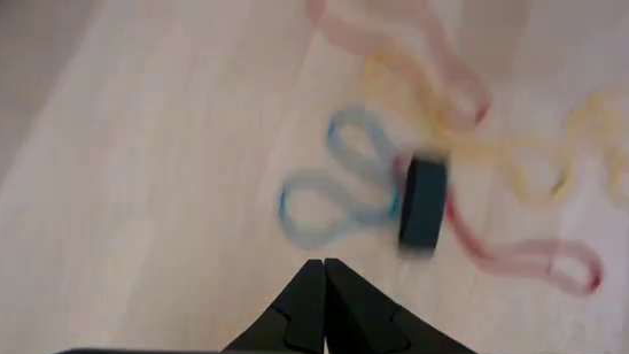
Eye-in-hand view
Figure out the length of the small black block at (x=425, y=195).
Roughly 2.2 inches at its longest.
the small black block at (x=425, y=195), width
0.9 inches or so.
